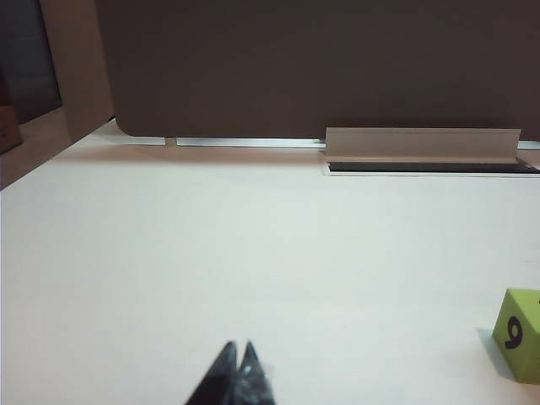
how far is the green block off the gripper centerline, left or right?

right: 18.8 centimeters

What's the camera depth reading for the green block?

28.9 centimeters

